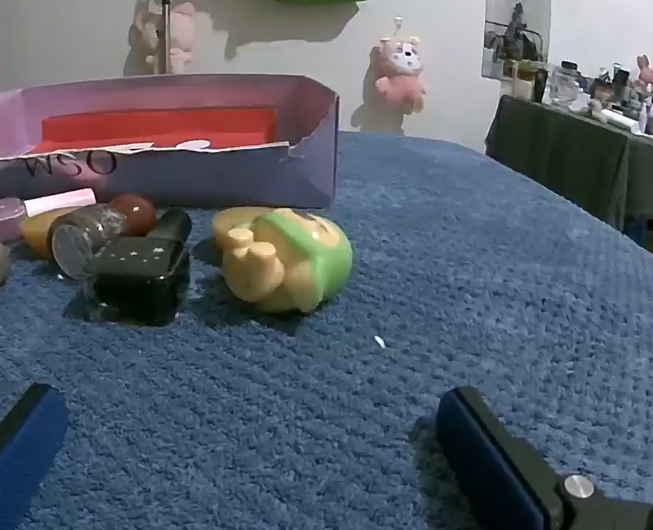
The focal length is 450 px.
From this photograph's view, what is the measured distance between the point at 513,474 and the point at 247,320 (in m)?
0.104

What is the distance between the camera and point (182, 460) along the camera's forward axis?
9.6cm

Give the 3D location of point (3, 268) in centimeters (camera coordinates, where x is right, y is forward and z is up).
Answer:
(-13.3, 15.0, -0.2)

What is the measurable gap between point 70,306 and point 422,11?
5.000 feet

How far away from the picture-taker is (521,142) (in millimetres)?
1354

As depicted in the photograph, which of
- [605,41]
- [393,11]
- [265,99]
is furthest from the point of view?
[605,41]

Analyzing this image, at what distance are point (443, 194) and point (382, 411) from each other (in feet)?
0.767

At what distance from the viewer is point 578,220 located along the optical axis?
0.307 m

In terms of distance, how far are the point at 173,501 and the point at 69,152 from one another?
0.203 metres

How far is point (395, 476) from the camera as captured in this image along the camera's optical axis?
10.0 centimetres

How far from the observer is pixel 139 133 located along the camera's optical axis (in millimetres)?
412

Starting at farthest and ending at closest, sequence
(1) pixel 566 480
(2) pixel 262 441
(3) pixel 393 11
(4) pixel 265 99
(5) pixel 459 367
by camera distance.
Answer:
(3) pixel 393 11 > (4) pixel 265 99 > (5) pixel 459 367 > (2) pixel 262 441 > (1) pixel 566 480

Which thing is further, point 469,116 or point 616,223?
point 469,116

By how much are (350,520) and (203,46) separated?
1463 mm

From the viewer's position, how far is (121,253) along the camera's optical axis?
149mm

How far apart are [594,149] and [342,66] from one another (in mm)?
831

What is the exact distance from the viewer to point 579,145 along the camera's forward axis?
1.060 metres

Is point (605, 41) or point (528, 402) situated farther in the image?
point (605, 41)

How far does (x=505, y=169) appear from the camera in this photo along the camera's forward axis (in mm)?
437

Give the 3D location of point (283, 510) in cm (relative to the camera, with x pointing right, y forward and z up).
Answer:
(-0.8, 8.8, -5.4)

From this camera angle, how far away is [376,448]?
4.22 inches

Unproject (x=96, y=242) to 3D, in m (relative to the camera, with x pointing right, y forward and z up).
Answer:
(-0.090, 0.159, 0.009)

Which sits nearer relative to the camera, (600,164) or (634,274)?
(634,274)
